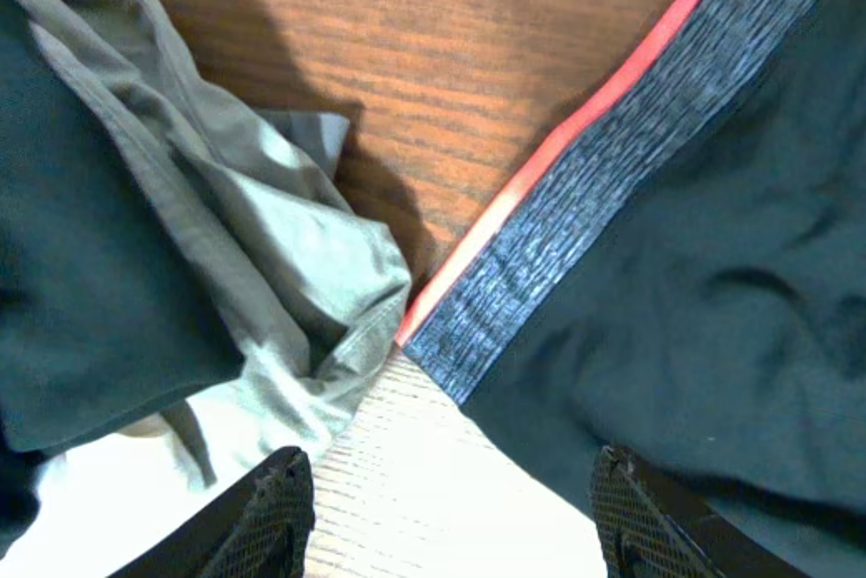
Input: L/R offset to the dark fabric at (74, 337) from the tips? Report lengths in cm. Just the number. Positive means left.
Output: 11.6
Input: Tell me the along-axis distance from the gripper's tips to the dark fabric at (74, 337). Report lengths in cm. Just the number.
Output: 7.0
